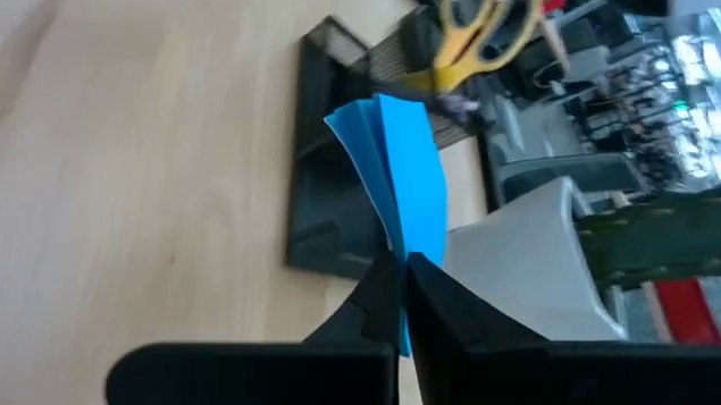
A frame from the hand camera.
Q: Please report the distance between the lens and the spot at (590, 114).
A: approximately 474.2 cm
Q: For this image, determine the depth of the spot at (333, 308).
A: approximately 26.7 cm
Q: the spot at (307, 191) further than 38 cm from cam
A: no
